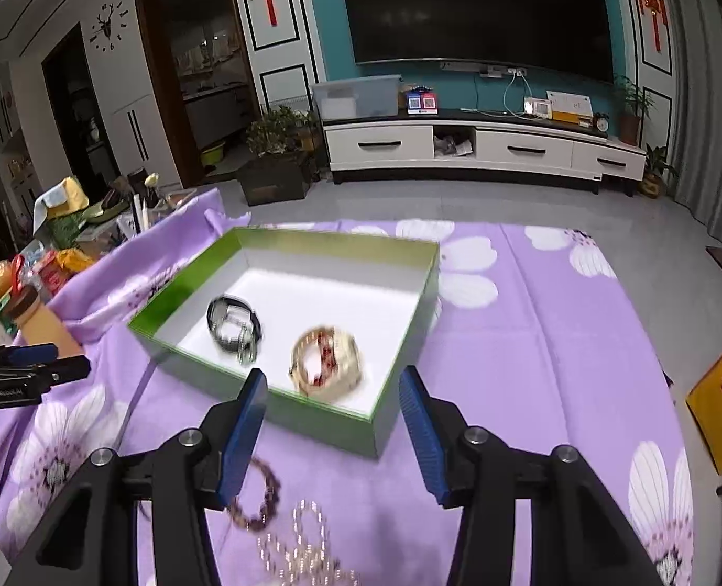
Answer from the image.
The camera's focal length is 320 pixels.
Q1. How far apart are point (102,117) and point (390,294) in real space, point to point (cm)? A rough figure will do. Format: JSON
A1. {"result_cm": 332}

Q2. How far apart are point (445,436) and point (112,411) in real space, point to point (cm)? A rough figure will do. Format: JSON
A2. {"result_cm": 35}

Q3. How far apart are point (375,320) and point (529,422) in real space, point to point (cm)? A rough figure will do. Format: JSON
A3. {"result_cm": 19}

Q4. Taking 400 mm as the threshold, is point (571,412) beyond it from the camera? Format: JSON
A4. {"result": false}

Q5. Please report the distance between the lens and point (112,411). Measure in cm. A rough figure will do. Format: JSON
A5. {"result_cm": 25}

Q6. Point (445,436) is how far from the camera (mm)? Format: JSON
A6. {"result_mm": 80}

